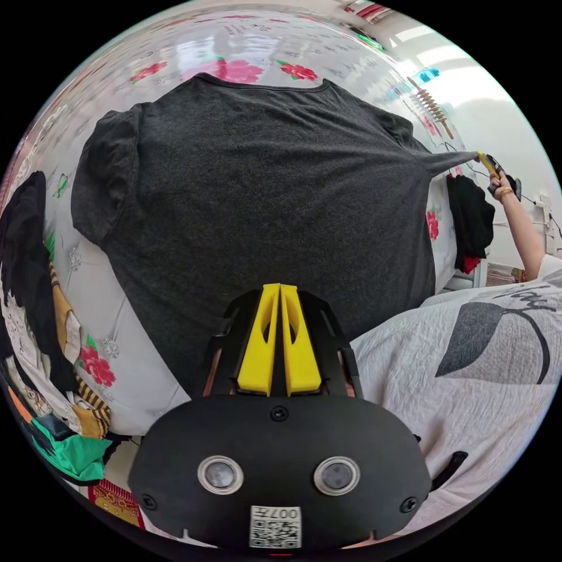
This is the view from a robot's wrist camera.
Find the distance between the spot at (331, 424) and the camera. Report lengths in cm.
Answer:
Seen from the camera, the spot at (331, 424) lies at a depth of 4.2 cm.
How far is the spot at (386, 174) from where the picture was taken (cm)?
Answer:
The estimated depth of the spot at (386, 174) from the camera is 23.2 cm.
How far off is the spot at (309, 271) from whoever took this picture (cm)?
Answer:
The spot at (309, 271) has a depth from the camera of 21.2 cm.
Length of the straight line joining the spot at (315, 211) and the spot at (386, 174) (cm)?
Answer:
The real-world distance between the spot at (315, 211) and the spot at (386, 174) is approximately 19.3 cm.
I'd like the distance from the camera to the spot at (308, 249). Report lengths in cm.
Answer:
The spot at (308, 249) appears at a camera distance of 20.7 cm.
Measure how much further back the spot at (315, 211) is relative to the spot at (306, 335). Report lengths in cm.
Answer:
The depth gap between the spot at (306, 335) and the farther spot at (315, 211) is 11.9 cm.
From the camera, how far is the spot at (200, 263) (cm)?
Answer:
The spot at (200, 263) is at a depth of 17.1 cm.
